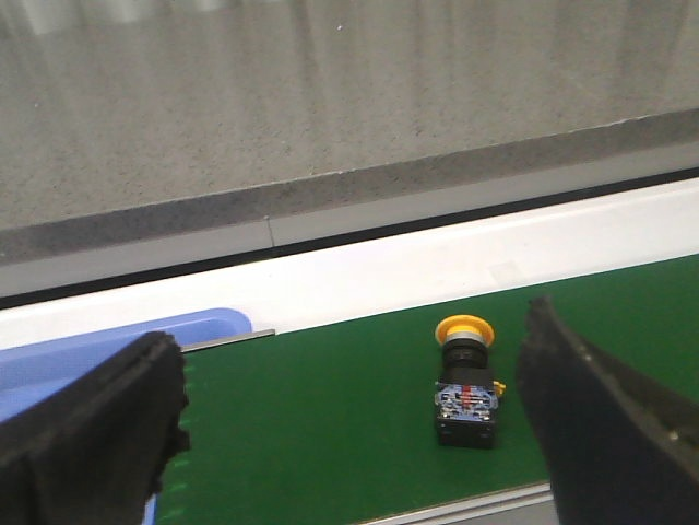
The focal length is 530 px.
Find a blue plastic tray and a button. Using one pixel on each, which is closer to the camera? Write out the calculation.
Blue plastic tray: at (97, 345), depth ≈ 46.2 cm
Button: at (469, 382), depth ≈ 32.8 cm
Compare the depths: 32.8 < 46.2
Closer: button
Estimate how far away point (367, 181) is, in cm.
54.7
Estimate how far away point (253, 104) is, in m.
0.683
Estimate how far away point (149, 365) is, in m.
0.100
